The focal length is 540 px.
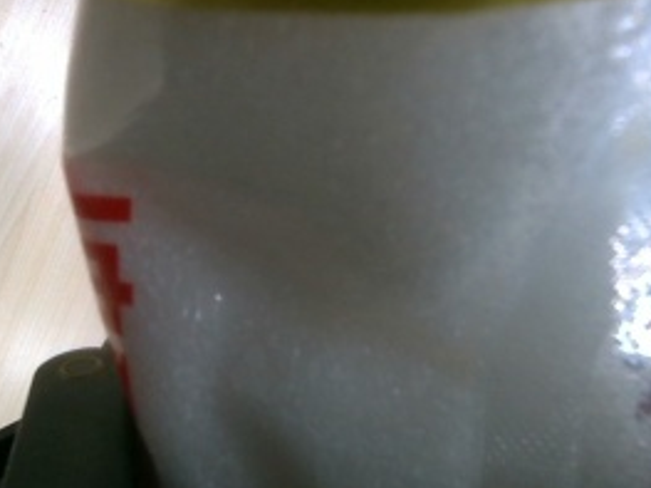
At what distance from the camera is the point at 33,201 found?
0.267 m

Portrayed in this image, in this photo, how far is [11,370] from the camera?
0.322 m

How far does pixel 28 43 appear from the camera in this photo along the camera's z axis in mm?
212

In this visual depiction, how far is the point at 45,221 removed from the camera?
0.289 meters

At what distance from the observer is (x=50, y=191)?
0.920ft

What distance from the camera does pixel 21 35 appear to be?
0.205 m

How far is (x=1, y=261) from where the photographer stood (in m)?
0.261

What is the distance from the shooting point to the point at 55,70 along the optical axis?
239mm
